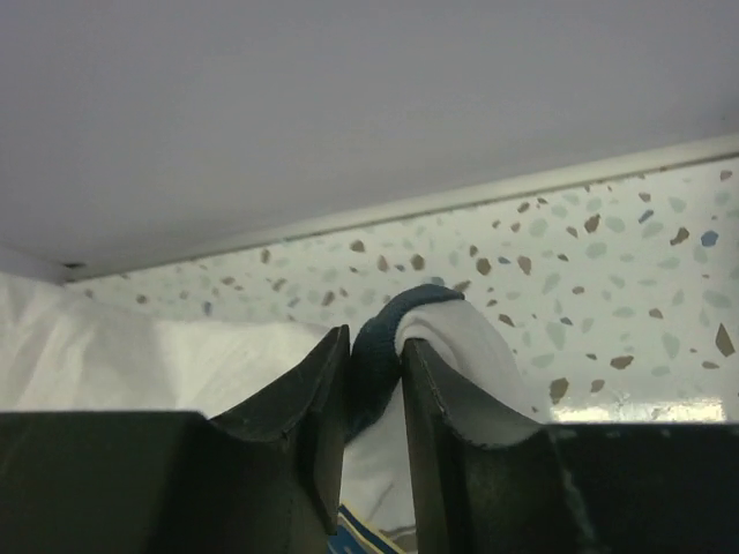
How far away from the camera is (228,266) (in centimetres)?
59.5

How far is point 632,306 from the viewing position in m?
0.403

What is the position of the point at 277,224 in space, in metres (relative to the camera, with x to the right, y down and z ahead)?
(-0.130, -0.077, 0.583)

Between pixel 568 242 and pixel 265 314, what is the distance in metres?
0.349

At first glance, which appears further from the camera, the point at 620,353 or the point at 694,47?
the point at 620,353

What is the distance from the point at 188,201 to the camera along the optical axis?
547mm

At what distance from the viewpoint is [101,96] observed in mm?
382

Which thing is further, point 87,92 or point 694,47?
point 87,92

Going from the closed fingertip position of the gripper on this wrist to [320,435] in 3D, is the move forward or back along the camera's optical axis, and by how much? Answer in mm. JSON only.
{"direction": "back", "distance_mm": 63}

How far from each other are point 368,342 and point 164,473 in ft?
0.340

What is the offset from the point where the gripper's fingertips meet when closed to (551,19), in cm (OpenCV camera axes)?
(12.1, -20.2, 16.2)

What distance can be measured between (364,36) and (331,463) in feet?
1.022

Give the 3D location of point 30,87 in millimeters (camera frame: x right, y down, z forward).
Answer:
(-289, -163, 372)

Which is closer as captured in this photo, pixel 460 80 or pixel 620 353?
pixel 460 80

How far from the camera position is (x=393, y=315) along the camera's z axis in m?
0.143

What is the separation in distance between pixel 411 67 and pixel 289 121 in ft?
0.407

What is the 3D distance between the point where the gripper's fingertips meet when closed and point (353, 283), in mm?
369

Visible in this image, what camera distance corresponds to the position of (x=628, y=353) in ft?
1.288

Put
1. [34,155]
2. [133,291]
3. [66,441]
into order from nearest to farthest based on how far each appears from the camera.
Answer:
1. [66,441]
2. [34,155]
3. [133,291]

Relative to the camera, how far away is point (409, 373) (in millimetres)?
120

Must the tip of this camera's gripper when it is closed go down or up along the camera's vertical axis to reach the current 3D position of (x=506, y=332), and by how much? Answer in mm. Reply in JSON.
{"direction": "down", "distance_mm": 29}

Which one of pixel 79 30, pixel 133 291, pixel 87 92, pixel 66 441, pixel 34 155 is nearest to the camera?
pixel 66 441

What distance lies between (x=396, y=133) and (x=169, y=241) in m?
0.392

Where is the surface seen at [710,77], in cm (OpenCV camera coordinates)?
(26.8, -16.6, 36.2)

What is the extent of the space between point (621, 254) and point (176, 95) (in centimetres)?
42.0

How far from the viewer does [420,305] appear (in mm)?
150

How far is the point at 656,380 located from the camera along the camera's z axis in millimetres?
379
